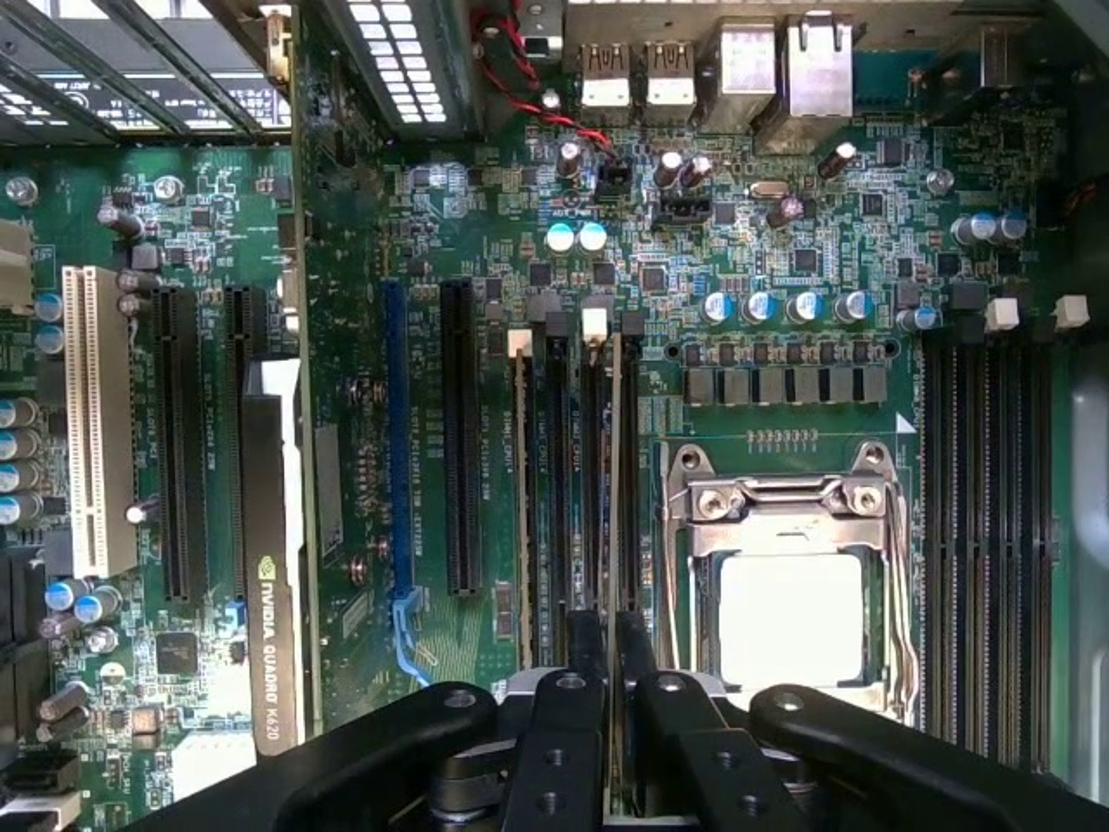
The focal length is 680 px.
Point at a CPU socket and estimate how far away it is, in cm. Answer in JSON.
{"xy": [789, 598], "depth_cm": 19.9}
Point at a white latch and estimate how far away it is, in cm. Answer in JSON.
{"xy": [595, 321], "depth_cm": 18.4}
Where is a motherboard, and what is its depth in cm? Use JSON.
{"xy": [815, 224], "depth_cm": 20.4}
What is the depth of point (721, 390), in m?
0.20
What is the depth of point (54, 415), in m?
0.20
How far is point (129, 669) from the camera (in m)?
0.20
